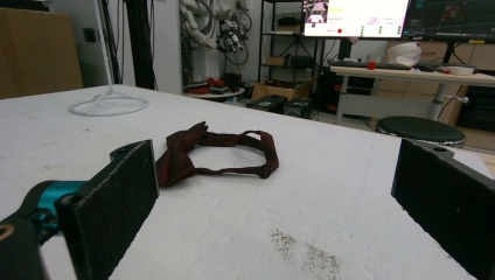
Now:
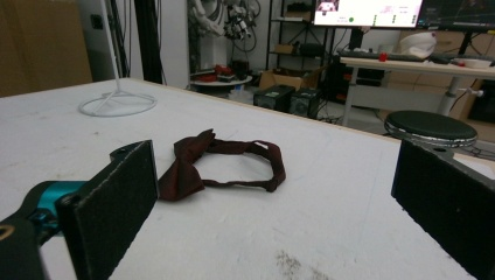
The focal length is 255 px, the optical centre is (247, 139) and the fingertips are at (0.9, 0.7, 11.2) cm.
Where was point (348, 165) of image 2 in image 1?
[341, 155]
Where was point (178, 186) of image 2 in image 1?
[170, 172]
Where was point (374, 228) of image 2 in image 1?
[368, 208]
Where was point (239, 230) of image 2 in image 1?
[233, 212]
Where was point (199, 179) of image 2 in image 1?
[191, 166]
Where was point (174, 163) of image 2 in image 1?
[166, 152]
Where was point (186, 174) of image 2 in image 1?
[178, 161]
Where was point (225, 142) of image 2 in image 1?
[218, 135]
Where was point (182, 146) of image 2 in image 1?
[174, 138]
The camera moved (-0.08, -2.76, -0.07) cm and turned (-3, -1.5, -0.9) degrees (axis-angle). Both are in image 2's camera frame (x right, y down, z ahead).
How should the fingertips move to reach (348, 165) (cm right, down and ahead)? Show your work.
Same point in image 1: (341, 155)
Lens distortion: small
Without the rotation = (341, 155) rotated by (3, 1.5, 0.9) degrees = (348, 143)
Parallax in y = 143 - 165 = -22 px
Pixels from centre = 143 - 139 = 4 px
Depth = (focal length * move down - pixels from centre * move ahead) / parallax = (255 * (-2.76) - 4 * (-0.07)) / (-22) = (-703.8 - (-0.28)) / (-22) = -703.52 / (-22) = 32.0 cm
Right of the camera = (x - centre x) * depth / focal length = (348 - 247) * 32.0 / 255 = 12.7 cm
Down from the camera = (y - centre y) * depth / focal length = (165 - 139) * 32.0 / 255 = 3.3 cm
Offset = (right, down, depth) - fingertips = (12.7, 3.3, 32.0) - (0.9, 0.7, 11.2) = (11.8, 2.6, 20.8) cm
Between the fingers? no
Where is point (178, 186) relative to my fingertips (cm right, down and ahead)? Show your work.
Same point in image 1: (170, 172)
Lens distortion: small
Without the rotation = (170, 172) rotated by (3, 1.5, 0.9) degrees = (177, 157)
Parallax in y = 157 - 186 = -29 px
Pixels from centre = 157 - 139 = 18 px
Depth = (focal length * move down - pixels from centre * move ahead) / parallax = (255 * (-2.76) - 18 * (-0.07)) / (-29) = (-703.8 - (-1.26)) / (-29) = -702.54 / (-29) = 24.2 cm
Right of the camera = (x - centre x) * depth / focal length = (178 - 247) * 24.2 / 255 = -6.5 cm
Down from the camera = (y - centre y) * depth / focal length = (186 - 139) * 24.2 / 255 = 4.5 cm
Offset = (right, down, depth) - fingertips = (-6.5, 4.5, 24.2) - (0.9, 0.7, 11.2) = (-7.4, 3.8, 13.0) cm
Between the fingers? no
